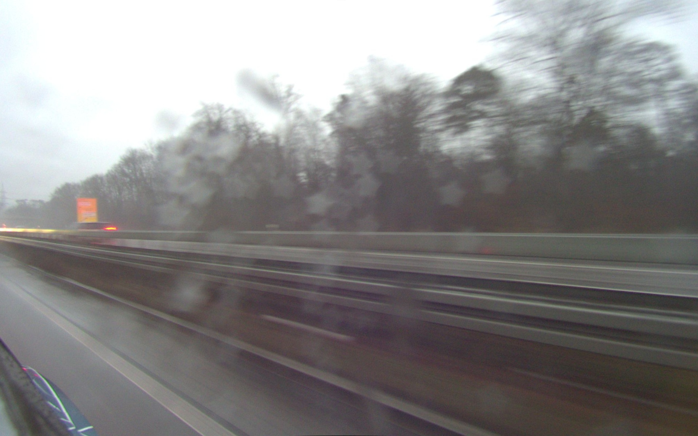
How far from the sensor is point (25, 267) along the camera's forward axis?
12.7m

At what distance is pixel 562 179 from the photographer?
95.8 ft

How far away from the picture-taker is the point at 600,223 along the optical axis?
111 inches

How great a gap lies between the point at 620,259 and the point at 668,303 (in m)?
0.60

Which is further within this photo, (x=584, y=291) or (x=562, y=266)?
(x=584, y=291)

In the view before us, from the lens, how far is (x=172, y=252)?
8.18 metres

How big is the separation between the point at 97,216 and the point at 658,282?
79.7 meters

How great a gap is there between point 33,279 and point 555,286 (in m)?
13.0

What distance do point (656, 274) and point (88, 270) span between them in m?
12.2

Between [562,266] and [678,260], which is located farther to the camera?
[562,266]

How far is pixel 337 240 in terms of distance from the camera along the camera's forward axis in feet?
14.6

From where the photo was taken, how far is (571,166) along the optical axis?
94.2 ft

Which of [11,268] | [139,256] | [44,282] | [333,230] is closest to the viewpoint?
[333,230]

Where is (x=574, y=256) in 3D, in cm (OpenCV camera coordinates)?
(180, 30, 282)

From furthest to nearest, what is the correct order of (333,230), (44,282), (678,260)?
(44,282)
(333,230)
(678,260)

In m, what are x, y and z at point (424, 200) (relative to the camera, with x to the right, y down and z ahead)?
(0.81, -0.16, 3.62)

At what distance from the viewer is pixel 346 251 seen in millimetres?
4368

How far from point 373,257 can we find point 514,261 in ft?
4.80

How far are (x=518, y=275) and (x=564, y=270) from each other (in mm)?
409

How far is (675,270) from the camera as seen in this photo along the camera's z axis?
250cm

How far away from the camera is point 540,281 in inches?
135

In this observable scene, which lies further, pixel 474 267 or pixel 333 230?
pixel 333 230

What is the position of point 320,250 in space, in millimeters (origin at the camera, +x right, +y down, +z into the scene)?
(-295, 428, 4710)
